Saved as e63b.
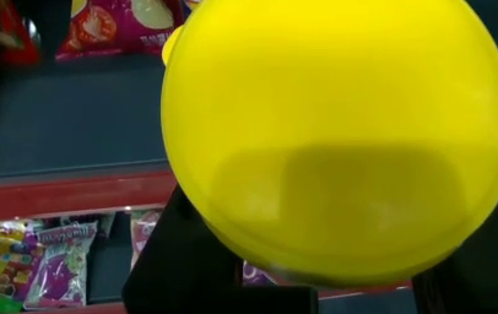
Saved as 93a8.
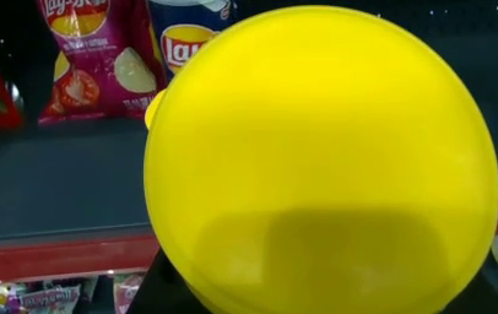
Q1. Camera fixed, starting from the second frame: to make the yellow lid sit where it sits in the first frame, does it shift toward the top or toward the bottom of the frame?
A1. toward the top

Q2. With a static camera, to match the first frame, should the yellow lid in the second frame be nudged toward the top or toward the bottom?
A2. toward the top

